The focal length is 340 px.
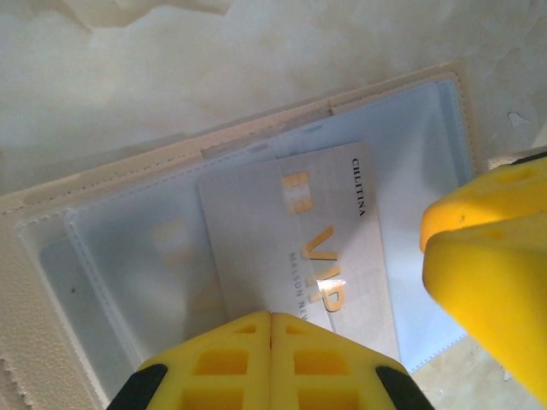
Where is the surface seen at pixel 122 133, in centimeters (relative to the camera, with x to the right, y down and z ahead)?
(-3.6, -1.8, 8.2)

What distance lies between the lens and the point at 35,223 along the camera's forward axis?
0.075 metres

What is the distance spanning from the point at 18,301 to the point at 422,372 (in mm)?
138

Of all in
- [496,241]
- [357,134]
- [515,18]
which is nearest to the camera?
[496,241]

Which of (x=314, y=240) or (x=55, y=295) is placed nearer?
(x=55, y=295)

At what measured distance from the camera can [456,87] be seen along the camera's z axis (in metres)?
0.130

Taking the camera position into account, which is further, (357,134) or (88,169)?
(357,134)

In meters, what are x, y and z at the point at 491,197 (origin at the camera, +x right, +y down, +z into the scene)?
(0.061, -0.003, 0.091)

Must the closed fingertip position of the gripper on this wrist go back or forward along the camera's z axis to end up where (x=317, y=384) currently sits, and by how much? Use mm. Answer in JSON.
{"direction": "back", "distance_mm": 35}

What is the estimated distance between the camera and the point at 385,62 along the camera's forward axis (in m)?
0.115

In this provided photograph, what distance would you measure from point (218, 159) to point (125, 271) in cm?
3.8

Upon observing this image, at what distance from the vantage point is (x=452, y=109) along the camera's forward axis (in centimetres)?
13.0

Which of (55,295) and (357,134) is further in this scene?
(357,134)

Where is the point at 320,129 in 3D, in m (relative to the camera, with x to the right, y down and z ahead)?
(0.016, -0.025, 0.105)

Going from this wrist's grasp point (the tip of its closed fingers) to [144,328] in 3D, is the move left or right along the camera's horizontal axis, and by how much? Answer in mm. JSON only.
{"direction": "left", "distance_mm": 33}

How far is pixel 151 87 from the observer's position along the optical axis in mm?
84

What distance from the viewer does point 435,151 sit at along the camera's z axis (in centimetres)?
12.7

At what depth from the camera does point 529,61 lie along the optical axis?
149 millimetres

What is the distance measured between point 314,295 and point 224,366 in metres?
0.042

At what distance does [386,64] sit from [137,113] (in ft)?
0.276

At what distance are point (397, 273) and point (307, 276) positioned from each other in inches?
1.43

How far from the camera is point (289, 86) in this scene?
10.0 cm

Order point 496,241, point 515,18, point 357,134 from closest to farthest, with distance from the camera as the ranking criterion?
point 496,241
point 357,134
point 515,18

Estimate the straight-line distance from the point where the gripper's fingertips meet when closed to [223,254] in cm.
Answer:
2.5

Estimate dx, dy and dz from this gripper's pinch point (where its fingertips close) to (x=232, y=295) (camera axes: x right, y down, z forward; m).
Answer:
(-0.011, -0.010, 0.001)

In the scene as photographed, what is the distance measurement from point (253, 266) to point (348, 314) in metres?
0.039

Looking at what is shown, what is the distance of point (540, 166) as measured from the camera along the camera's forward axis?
0.312 ft
